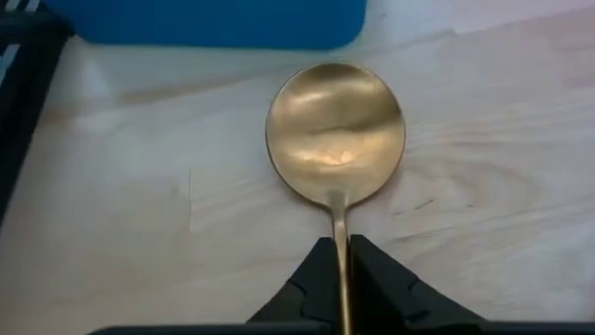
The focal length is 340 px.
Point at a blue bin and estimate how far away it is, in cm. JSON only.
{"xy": [263, 24], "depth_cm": 14.5}
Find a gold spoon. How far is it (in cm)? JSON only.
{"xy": [335, 120], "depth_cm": 11.9}
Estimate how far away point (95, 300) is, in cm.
10.7
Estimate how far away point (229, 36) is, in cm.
15.2
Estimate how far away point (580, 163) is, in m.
0.110
